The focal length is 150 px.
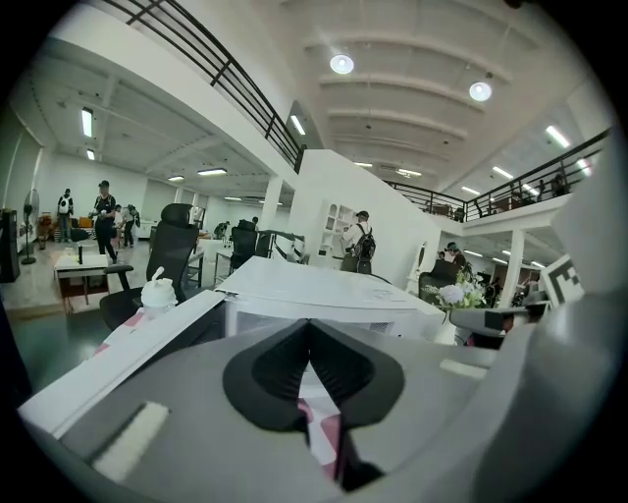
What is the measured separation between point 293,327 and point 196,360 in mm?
59

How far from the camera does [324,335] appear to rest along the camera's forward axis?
81mm

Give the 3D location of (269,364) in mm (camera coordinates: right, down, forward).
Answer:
(-22, 61, 65)

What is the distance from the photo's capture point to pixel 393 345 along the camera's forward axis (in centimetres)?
6.3

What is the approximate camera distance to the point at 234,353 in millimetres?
60

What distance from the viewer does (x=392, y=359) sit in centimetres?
5.4

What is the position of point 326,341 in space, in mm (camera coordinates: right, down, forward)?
(9, 56, 80)

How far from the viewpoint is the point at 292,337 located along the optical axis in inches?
3.28

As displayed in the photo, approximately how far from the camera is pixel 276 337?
0.078 metres

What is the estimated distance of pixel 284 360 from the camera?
7.5 centimetres

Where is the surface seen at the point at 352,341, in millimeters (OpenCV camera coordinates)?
(23, 50, 70)

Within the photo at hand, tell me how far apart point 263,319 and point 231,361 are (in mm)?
156

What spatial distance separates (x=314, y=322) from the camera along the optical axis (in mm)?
94

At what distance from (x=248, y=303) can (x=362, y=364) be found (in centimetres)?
18.4

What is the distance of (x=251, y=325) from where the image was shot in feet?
0.653
